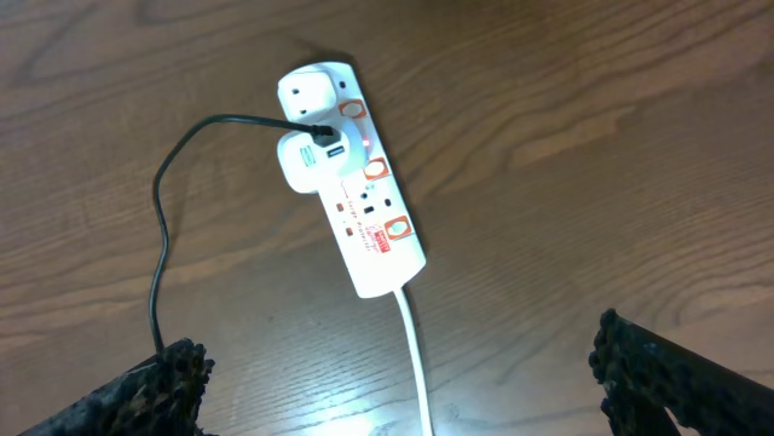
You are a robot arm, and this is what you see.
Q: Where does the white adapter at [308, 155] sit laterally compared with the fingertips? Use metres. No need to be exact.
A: Close to 0.06m to the left.
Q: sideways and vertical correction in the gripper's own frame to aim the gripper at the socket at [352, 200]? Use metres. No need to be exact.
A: The gripper should go 0.03m to the left and 0.06m down.
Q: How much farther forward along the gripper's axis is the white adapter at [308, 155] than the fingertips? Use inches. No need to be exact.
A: 9in ahead.
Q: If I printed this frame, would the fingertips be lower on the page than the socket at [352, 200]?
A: Yes.
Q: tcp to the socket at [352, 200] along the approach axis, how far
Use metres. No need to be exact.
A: About 0.24m, forward only.
